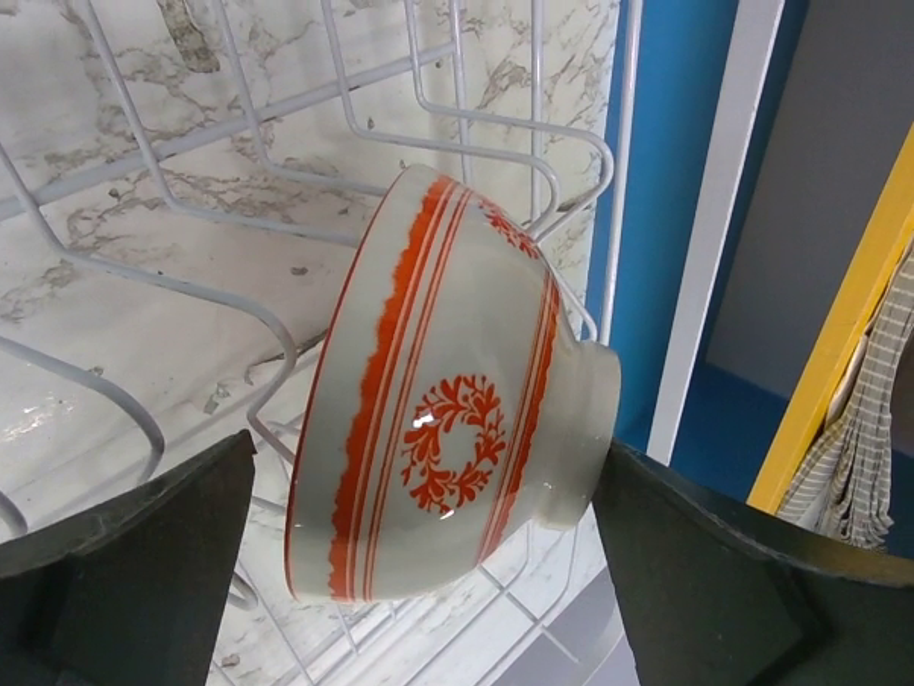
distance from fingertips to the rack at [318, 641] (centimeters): 25.2
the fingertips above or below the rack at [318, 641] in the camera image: above
